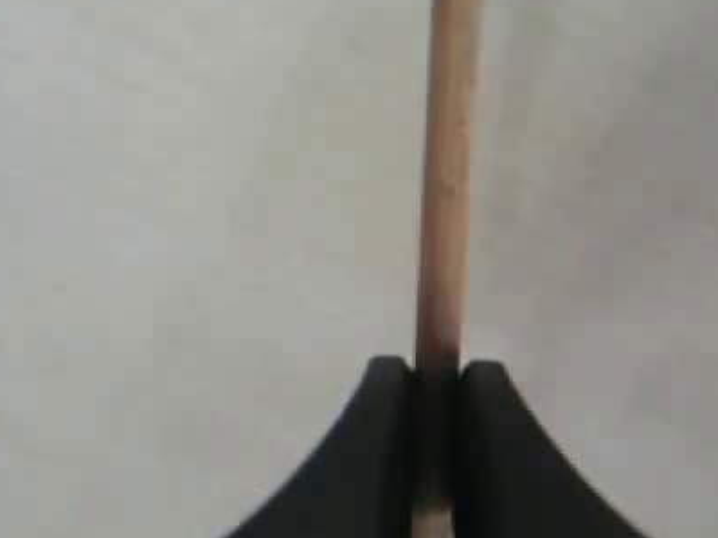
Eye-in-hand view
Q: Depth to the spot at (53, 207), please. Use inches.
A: 5.5 in
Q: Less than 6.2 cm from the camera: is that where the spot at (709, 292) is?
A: no
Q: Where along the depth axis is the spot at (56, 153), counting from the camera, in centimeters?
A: 13.6 cm
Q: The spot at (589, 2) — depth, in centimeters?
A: 12.0 cm
